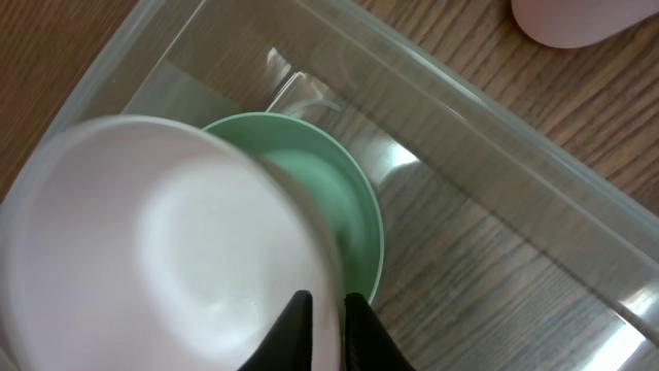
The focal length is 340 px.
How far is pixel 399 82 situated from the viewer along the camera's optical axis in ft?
0.633

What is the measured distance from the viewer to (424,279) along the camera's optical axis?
0.618ft

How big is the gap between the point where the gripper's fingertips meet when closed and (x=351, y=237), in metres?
0.082

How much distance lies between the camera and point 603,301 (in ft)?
0.555

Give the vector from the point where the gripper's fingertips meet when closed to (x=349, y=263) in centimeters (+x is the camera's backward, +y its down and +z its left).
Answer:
(-8.0, 0.6, -1.0)

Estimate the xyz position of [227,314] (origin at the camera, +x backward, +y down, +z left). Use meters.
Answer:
(-0.148, 0.057, 0.046)

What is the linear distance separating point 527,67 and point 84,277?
232 mm

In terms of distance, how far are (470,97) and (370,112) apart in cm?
5.6

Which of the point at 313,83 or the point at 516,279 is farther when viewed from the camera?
the point at 313,83

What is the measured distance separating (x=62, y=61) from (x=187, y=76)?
11.0 cm

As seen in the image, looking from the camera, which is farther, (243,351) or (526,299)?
(526,299)

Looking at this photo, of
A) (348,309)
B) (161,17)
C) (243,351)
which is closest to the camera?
(348,309)

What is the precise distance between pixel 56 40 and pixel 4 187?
121 millimetres

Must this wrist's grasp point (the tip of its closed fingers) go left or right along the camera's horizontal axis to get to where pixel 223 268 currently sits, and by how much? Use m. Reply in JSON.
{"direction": "left", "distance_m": 0.045}

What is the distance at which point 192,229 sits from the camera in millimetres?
142

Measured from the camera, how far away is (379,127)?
19.5cm

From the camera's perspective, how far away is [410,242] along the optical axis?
19.0cm

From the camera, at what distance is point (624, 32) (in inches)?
6.64

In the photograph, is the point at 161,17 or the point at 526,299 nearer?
the point at 526,299

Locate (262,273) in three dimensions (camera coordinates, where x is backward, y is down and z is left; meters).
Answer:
(-0.140, 0.037, 0.029)

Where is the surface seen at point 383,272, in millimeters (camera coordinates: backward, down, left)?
(-193, 50, -30)

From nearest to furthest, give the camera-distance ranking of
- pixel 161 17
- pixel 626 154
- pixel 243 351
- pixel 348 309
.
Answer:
pixel 348 309, pixel 243 351, pixel 626 154, pixel 161 17

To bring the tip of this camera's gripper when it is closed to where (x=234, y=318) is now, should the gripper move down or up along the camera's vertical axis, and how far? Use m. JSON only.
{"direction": "down", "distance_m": 0.025}

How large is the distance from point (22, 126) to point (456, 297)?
1.096 feet

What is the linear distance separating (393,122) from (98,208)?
0.149 meters

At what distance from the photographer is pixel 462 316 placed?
0.603ft

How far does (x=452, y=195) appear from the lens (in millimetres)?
186
